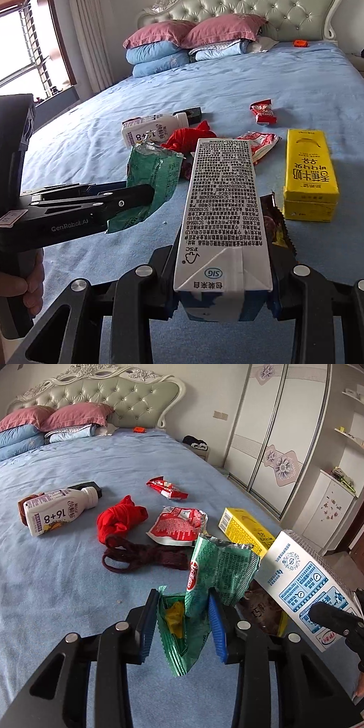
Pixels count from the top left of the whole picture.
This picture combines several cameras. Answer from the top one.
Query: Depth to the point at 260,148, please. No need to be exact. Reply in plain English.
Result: The depth of the point at 260,148 is 11 in.
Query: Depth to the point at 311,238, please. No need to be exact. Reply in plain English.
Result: The depth of the point at 311,238 is 7 in.
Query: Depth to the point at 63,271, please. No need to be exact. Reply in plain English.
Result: The depth of the point at 63,271 is 9 in.
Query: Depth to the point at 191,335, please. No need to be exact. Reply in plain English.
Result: The depth of the point at 191,335 is 5 in.
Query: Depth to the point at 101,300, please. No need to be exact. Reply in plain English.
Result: The depth of the point at 101,300 is 3 in.
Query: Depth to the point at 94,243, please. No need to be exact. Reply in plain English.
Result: The depth of the point at 94,243 is 10 in.
